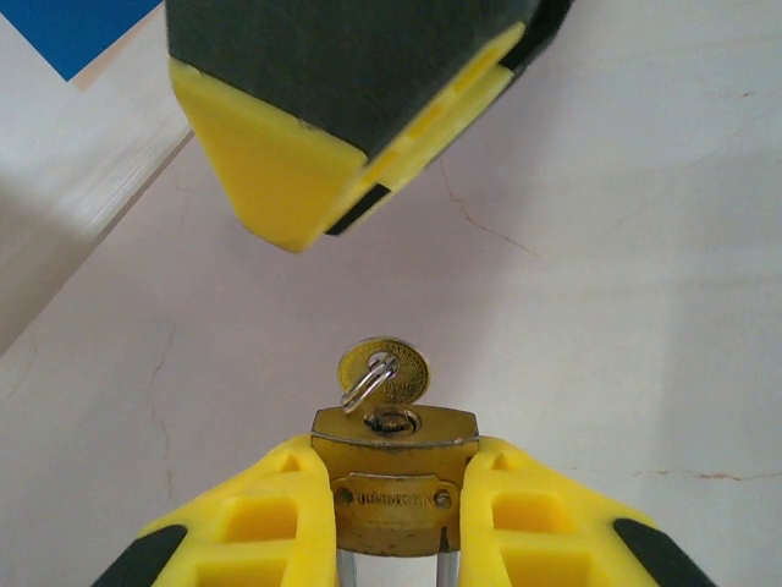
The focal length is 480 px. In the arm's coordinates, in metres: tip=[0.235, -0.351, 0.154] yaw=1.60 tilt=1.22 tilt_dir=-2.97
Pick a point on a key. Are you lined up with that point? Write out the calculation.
Key: at (384, 366)
Where the gripper would land if lowered straight down: (399, 471)
Gap right in the picture ≈ 0.001 m
Gap up in the picture ≈ 0.017 m
Picture right, in the arm's axes = (cos(yaw), sin(yaw)) = (cos(1.60), sin(1.60)) = (-0.029, 1.000)
Picture up, in the arm's axes = (-sin(yaw), cos(yaw)) = (-1.000, -0.029)
Move = gap right · picture right + gap up · picture up = 0.001 · (-0.029, 1.000) + 0.017 · (-1.000, -0.029) = (-0.017, 0.001) m
New position = tip + move = (0.235, -0.351) + (-0.017, 0.001) = (0.218, -0.350) m
Length of the move = √((-0.017)² + 0.001²) = 0.017 m
Lined up (within 0.02 m)? 0.017 < 0.02, so yes
